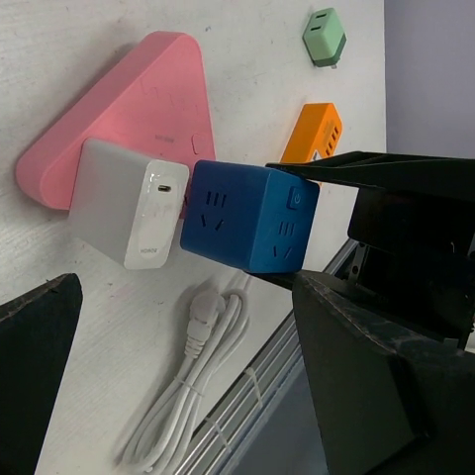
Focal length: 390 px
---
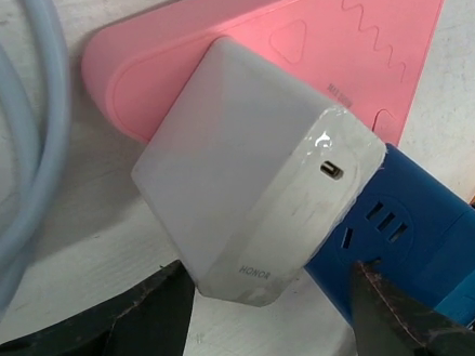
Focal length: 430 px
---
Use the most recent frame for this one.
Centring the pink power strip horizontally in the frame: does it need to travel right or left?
left
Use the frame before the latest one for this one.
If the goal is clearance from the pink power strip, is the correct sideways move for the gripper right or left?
right
